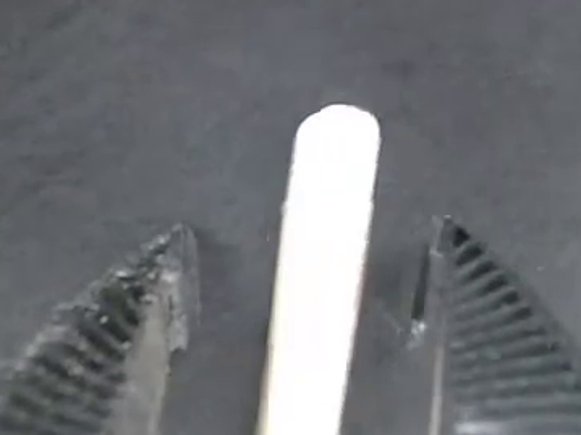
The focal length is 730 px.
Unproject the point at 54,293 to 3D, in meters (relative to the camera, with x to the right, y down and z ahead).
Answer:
(-0.042, 0.014, 0.131)

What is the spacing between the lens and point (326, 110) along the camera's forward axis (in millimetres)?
138

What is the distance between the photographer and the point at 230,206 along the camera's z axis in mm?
139

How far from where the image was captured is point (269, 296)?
0.148 metres

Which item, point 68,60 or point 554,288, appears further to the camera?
point 554,288

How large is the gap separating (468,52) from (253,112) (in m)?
0.048

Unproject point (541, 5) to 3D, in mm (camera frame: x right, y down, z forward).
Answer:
(52, -44, 152)

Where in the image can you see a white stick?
(321, 277)

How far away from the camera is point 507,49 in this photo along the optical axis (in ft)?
0.499

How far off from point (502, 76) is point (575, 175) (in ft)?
0.103

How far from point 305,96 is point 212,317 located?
4.7 centimetres

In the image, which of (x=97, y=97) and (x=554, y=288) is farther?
(x=554, y=288)

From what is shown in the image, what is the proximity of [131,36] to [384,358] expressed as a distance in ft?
0.285

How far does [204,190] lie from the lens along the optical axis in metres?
0.136

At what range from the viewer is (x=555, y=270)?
17.4cm

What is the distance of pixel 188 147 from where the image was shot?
5.21 inches

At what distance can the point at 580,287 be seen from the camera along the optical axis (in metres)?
0.178
